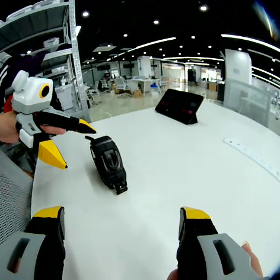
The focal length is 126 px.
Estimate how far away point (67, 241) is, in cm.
14.2
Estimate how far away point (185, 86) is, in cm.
428.8
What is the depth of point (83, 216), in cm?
18.5
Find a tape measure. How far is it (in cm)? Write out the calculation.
Pixel: (107, 162)
Endpoints: (99, 137), (120, 193)
Size in pixels = sqrt((120 - 99)**2 + (193 - 137)**2) = 60 px
Actual size ~ 11.1 cm
Depth = focal length * actual size / size in pixels = 126 * 11.1 / 60 = 23.3 cm
